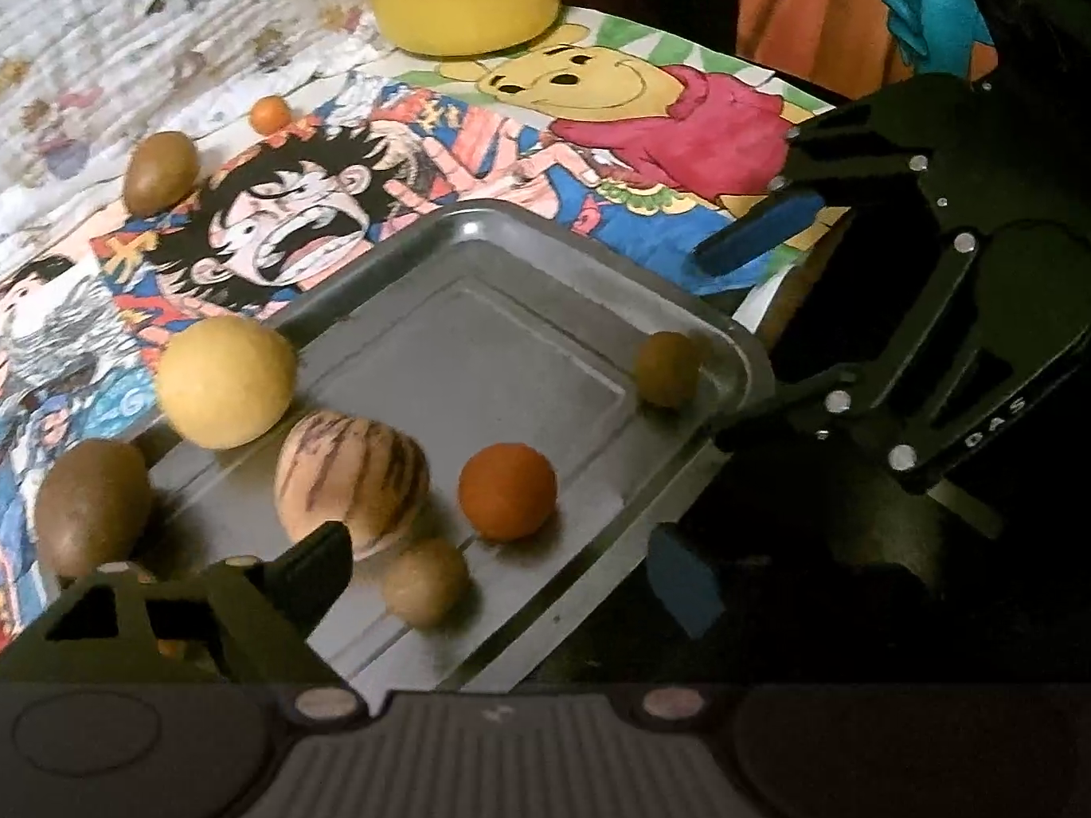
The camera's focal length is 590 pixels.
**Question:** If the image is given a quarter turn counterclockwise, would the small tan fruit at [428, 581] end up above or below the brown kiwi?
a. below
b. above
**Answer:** b. above

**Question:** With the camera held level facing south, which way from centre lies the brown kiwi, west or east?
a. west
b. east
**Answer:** b. east

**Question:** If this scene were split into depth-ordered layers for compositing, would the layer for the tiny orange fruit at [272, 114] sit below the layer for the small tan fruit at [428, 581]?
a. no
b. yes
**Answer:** b. yes

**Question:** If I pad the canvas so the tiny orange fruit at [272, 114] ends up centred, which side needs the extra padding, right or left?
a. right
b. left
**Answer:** b. left

